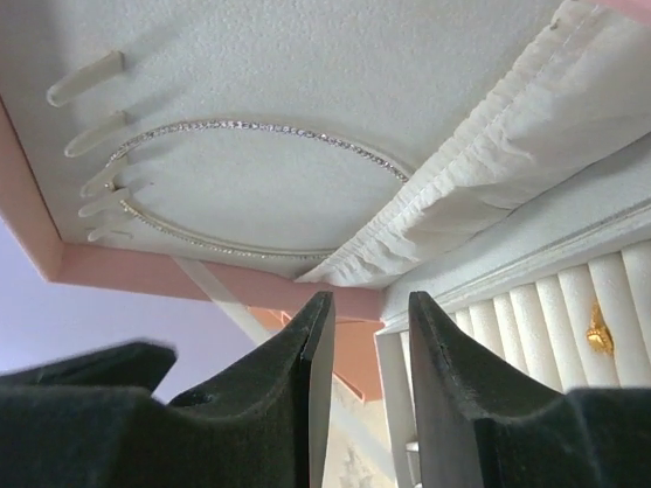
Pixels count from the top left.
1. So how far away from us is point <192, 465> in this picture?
Close to 46 millimetres.
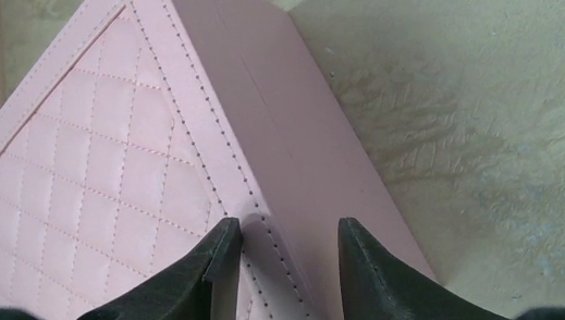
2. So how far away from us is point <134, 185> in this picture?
Close to 182 millimetres.
